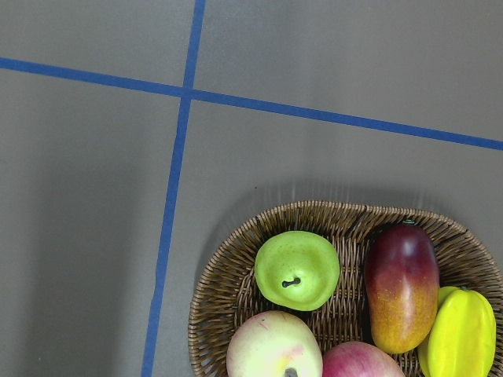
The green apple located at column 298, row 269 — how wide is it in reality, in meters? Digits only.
0.073

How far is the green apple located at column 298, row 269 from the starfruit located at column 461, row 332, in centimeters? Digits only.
17.3

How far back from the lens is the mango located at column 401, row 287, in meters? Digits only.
0.323

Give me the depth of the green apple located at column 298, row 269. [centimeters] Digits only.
28.5

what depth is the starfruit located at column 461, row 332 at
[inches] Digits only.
12.9

